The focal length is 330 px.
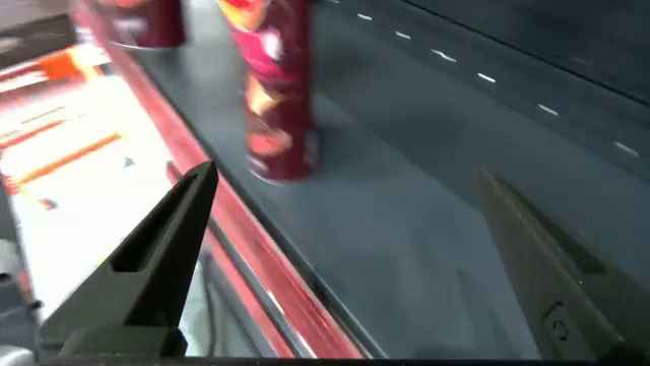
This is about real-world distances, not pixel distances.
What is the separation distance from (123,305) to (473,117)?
0.395m

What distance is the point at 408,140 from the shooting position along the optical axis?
353 millimetres

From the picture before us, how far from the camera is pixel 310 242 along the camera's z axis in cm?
27.1

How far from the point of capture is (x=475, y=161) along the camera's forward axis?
1.106 ft

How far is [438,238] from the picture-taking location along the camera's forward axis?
279 mm

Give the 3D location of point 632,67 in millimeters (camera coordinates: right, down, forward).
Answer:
(259, -96, 275)

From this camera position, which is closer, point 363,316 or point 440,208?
point 363,316

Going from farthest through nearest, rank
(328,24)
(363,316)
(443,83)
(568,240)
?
(328,24), (443,83), (363,316), (568,240)

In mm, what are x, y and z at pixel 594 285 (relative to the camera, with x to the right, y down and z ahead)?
(60, 23, 72)

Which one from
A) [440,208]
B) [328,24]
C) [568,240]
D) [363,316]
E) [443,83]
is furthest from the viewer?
[328,24]

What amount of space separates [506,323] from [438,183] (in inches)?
5.14

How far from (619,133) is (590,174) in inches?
1.85

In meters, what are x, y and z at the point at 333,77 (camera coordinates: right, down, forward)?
(0.013, -0.133, 0.423)

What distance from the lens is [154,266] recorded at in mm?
77

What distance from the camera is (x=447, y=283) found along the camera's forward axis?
25.4 centimetres

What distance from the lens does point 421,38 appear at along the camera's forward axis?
411 mm

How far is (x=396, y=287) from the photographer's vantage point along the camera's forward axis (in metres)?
0.250

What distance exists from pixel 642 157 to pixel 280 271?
33.6cm

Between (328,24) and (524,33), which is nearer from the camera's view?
(524,33)

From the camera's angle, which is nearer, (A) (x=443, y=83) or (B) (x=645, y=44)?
(B) (x=645, y=44)

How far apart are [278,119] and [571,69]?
279mm

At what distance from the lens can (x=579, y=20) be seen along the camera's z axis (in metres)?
0.287

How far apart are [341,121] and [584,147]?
9.71 inches
